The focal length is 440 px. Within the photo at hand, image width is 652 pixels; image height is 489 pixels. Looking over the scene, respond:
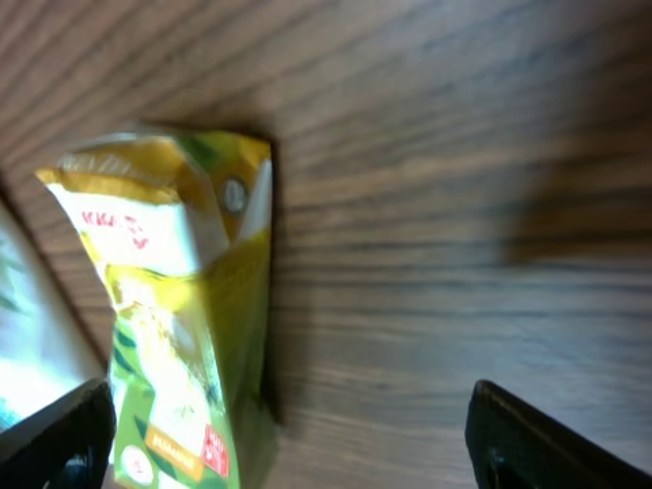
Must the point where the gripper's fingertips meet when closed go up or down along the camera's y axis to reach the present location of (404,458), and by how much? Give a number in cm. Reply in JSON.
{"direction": "down", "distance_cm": 4.3}

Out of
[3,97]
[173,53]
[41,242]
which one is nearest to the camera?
[173,53]

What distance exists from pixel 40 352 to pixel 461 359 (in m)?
0.192

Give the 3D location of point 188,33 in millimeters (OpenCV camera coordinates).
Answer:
(-38, -59, 118)

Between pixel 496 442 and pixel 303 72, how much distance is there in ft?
0.303

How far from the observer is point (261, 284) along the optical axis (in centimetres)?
13.6

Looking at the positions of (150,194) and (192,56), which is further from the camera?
(192,56)

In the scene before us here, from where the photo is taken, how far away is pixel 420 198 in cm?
11.4

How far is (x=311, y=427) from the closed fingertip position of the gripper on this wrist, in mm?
90

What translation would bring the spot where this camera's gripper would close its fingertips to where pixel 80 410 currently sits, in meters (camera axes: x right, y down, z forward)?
(-0.037, -0.004, -0.017)

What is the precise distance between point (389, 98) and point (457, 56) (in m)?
0.017

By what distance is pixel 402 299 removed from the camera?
13.1 centimetres

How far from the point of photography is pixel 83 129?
5.99 inches

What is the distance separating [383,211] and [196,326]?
0.058 metres

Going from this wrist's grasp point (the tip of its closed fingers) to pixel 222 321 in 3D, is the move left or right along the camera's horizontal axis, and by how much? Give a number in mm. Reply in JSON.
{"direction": "left", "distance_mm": 19}

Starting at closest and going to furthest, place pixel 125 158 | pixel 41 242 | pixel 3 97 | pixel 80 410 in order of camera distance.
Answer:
1. pixel 80 410
2. pixel 125 158
3. pixel 3 97
4. pixel 41 242

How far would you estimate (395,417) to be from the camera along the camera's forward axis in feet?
0.505

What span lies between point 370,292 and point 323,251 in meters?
0.018

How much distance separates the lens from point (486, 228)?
0.111m

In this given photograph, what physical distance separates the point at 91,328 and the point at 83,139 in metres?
0.105

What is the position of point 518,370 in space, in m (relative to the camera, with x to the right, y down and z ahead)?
(0.053, 0.035, 0.126)

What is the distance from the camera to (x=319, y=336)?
0.495ft

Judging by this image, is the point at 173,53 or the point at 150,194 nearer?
the point at 150,194

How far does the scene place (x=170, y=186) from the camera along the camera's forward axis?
9.5 centimetres

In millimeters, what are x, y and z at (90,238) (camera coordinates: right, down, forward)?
(-61, -2, 109)

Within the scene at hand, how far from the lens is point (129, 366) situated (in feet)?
0.443

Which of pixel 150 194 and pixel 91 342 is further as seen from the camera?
pixel 91 342
